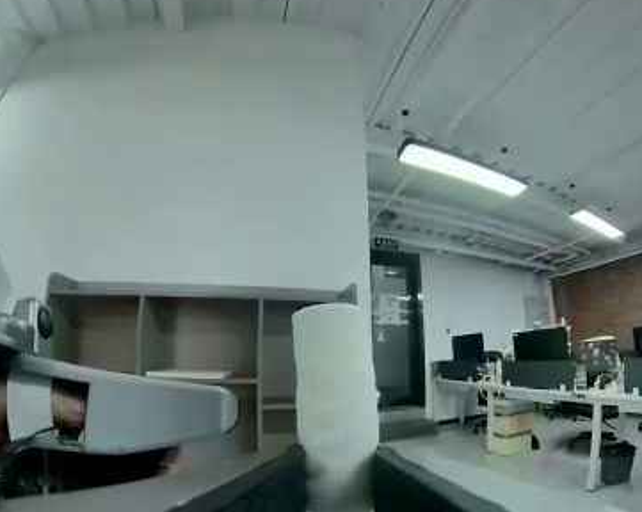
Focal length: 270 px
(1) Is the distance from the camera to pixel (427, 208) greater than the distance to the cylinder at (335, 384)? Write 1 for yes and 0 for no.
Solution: 1
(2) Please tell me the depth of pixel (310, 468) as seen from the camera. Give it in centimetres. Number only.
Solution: 8.4
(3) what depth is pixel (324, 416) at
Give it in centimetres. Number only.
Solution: 9.1
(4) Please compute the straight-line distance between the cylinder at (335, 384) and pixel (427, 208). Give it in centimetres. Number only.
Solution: 325.6
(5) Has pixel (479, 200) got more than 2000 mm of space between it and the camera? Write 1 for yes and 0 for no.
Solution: 1
